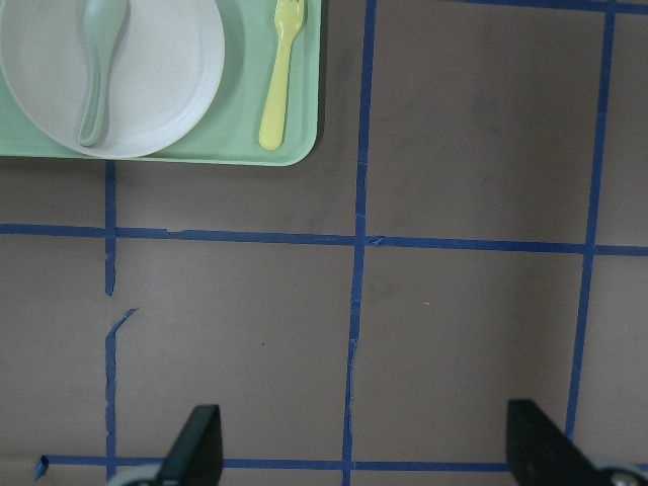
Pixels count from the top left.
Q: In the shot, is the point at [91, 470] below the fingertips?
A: yes
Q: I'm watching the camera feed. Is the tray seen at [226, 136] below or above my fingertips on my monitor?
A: above
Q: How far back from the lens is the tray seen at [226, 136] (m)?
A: ~0.453 m
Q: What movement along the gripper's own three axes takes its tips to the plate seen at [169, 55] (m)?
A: 0.162 m left / 0.205 m up / 0.302 m forward
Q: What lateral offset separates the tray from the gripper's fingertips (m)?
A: 0.111 m left
